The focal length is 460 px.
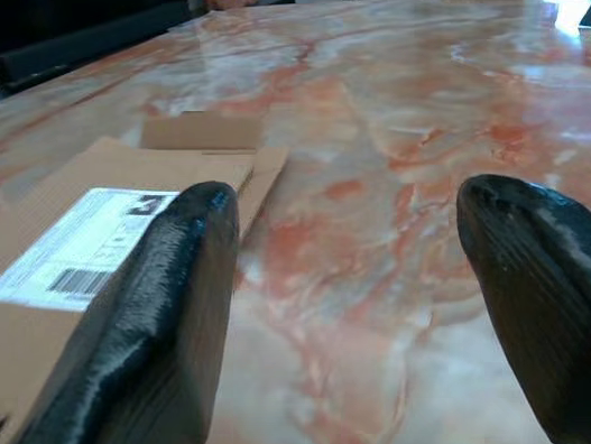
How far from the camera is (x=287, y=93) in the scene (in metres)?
0.44

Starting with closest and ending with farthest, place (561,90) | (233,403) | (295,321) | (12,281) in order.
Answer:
(233,403) → (295,321) → (12,281) → (561,90)

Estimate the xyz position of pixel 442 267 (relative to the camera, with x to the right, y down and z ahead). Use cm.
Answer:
(6.7, 2.1, 20.8)

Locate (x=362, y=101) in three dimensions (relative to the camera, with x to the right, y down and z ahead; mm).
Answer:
(58, -104, 395)

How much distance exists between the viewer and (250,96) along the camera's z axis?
1.469 ft

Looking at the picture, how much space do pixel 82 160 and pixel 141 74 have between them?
0.936 ft

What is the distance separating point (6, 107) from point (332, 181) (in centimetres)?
48.5

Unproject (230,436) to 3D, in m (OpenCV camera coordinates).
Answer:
(-0.022, 0.073, 0.154)

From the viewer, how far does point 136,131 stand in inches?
16.40

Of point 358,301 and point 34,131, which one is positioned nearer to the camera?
point 358,301

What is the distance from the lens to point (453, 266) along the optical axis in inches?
8.16

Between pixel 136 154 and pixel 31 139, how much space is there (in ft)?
0.55

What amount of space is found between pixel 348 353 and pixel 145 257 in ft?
0.41

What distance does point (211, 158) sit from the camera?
33.4cm

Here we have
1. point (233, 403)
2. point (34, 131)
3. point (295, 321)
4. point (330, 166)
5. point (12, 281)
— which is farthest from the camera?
point (34, 131)

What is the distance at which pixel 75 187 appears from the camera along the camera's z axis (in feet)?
1.04

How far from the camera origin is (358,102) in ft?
1.29

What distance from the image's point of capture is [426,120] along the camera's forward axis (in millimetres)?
343

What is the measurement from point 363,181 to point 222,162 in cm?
10.6

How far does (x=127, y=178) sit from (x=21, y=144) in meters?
0.20

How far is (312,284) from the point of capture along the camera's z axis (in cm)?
21.1

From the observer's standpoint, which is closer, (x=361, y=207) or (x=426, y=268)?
(x=426, y=268)

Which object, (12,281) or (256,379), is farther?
(12,281)
